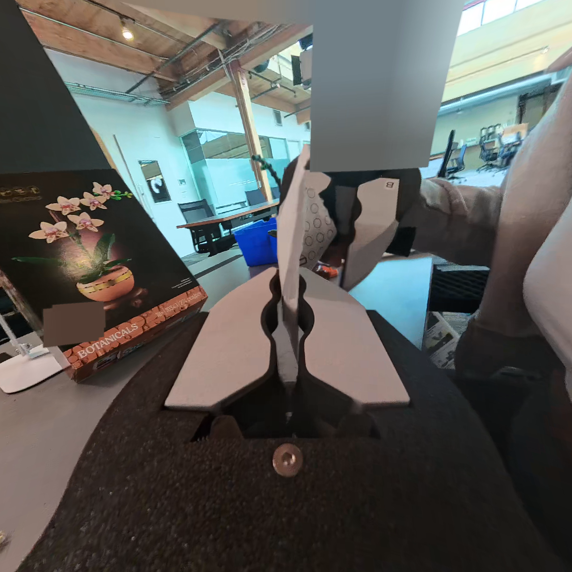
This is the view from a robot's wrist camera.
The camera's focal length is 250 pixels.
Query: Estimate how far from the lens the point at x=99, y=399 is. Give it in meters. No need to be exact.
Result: 0.28 m.
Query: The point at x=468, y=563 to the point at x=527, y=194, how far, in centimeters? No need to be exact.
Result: Somewhere around 30 cm.
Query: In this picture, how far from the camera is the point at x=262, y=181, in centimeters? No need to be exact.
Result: About 482 cm.
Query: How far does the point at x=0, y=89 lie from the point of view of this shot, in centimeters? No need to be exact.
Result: Its depth is about 37 cm.
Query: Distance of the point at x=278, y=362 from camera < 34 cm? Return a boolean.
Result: true
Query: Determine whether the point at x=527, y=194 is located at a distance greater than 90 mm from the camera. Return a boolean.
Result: true
